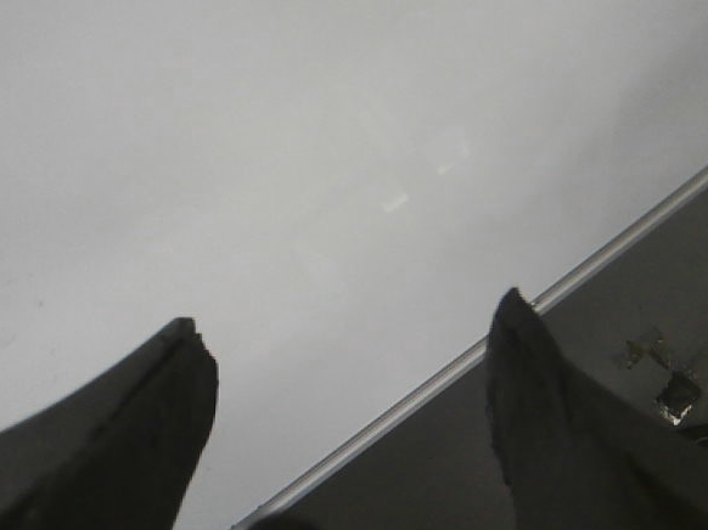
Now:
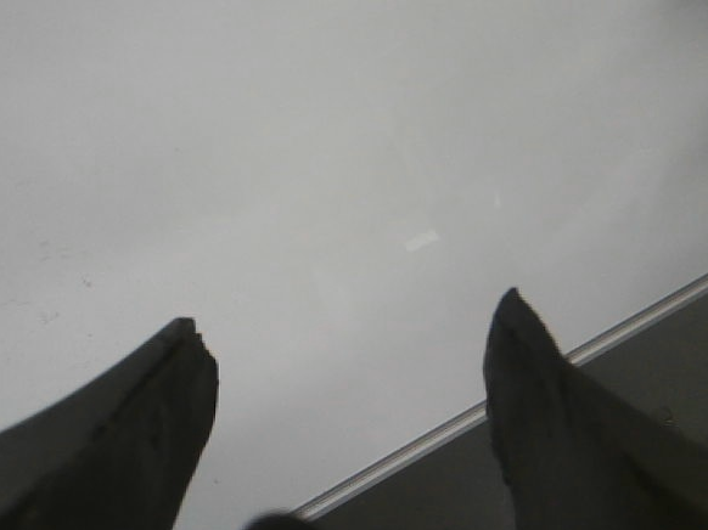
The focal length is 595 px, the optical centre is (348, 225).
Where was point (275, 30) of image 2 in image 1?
[188, 19]
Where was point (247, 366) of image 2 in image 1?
[221, 357]
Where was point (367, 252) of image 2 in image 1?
[324, 228]
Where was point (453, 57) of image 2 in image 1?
[378, 21]
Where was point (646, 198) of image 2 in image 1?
[596, 135]
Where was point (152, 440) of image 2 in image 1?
on the gripper
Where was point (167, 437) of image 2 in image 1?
on the gripper
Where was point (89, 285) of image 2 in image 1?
[44, 302]
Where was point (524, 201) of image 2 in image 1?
[474, 155]
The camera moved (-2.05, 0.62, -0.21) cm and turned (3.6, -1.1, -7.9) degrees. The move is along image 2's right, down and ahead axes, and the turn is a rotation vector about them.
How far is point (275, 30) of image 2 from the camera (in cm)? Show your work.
In image 1: (188, 19)
Lens distortion: small
With the camera's turn undone = (188, 19) rotated by (-3.6, 1.1, 7.9) degrees = (230, 42)
Disparity in x = 230 − 275 = -45 px
Pixels from centre = 230 − 348 = -118 px
Depth = (focal length × move right − pixels from centre × move ahead) / disparity = (595 × (-2.05) − (-118) × (-0.21)) / (-45) = (-1219.75 − 24.78) / (-45) = -1244.53 / (-45) = 27.7 cm
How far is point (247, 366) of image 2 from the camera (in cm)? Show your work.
In image 1: (221, 357)
Lens distortion: small
With the camera's turn undone = (221, 357) rotated by (-3.6, 1.1, 7.9) degrees = (211, 378)
Disparity in x = 211 − 247 = -36 px
Pixels from centre = 211 − 348 = -137 px
Depth = (focal length × move right − pixels from centre × move ahead) / disparity = (595 × (-2.05) − (-137) × (-0.21)) / (-36) = (-1219.75 − 28.77) / (-36) = -1248.52 / (-36) = 34.7 cm
